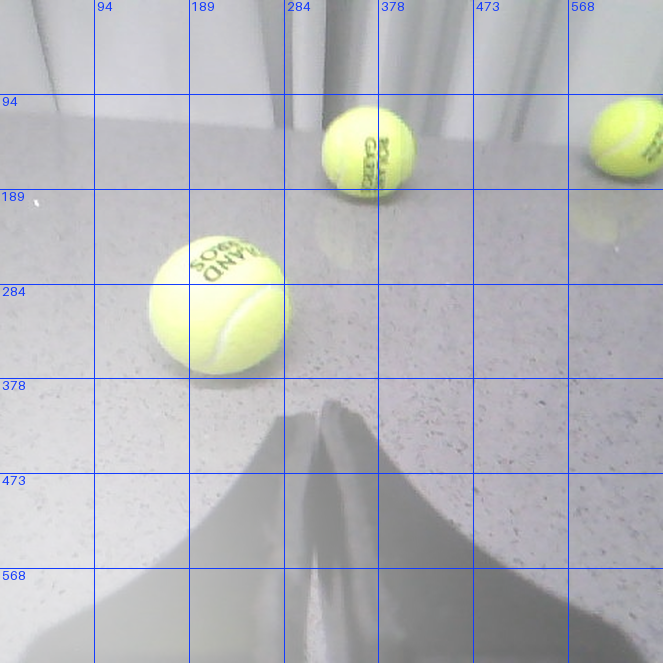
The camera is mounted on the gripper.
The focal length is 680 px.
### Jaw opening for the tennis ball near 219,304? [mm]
69

